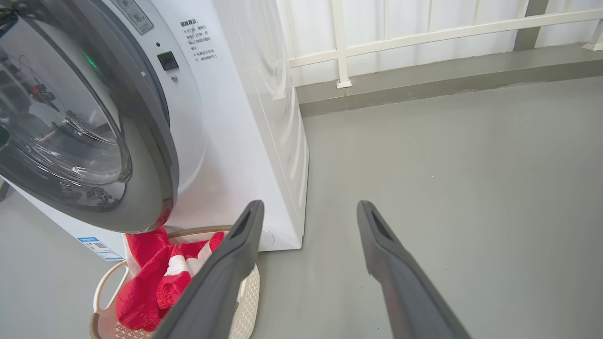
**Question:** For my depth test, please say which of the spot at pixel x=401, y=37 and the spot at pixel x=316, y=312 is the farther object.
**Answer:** The spot at pixel x=401, y=37.

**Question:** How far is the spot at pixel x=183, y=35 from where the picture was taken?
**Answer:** 299 mm.

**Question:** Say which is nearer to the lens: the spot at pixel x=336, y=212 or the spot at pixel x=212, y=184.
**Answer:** The spot at pixel x=212, y=184.

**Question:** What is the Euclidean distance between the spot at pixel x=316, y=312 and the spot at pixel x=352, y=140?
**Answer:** 663 mm.

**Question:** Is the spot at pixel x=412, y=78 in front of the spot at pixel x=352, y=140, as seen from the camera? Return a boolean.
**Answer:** False

